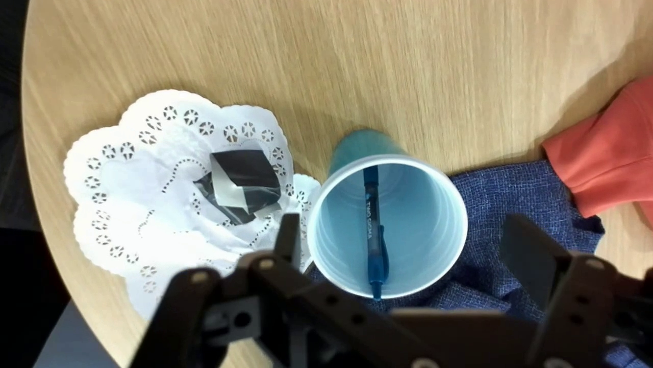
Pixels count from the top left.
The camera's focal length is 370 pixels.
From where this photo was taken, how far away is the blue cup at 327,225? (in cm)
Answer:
Its depth is about 24.2cm.
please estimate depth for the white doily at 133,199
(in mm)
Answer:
The white doily at 133,199 sits about 318mm away.
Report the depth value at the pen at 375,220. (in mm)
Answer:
Its depth is about 252mm.
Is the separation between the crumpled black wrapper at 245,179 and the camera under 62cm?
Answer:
yes
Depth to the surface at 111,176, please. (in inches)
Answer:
12.4in or so.
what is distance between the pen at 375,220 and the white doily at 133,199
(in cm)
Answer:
Just about 20.9cm.
